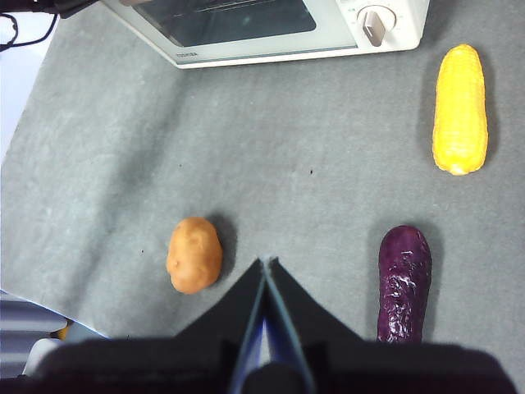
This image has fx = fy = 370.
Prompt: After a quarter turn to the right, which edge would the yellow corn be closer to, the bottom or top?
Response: bottom

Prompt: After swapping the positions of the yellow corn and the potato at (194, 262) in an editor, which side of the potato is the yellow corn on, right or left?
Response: left

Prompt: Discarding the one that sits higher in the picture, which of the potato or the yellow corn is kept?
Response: the potato

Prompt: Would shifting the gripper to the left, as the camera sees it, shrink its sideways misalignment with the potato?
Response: yes

